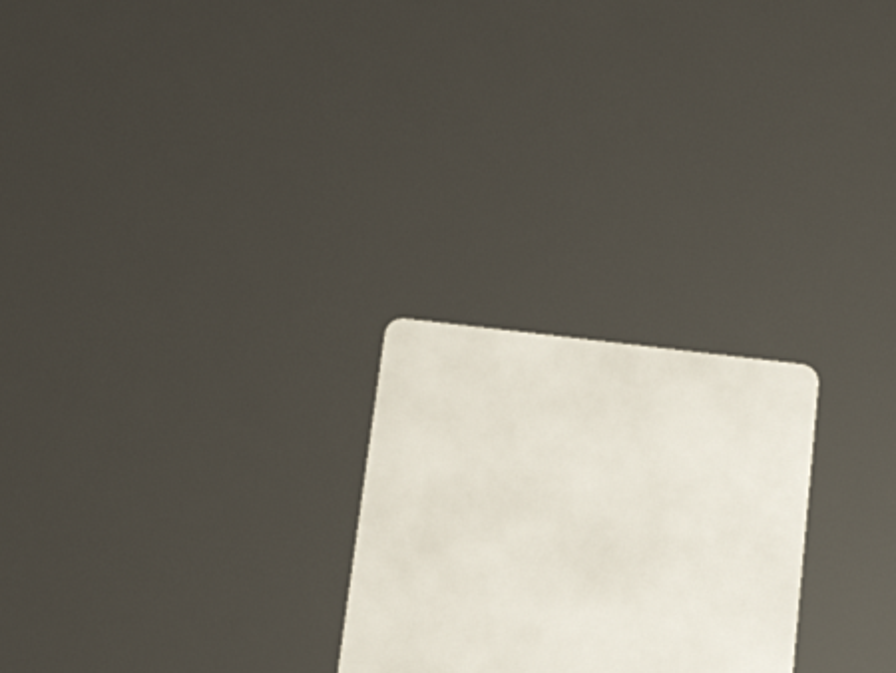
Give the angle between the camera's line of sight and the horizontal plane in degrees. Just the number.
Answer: 76
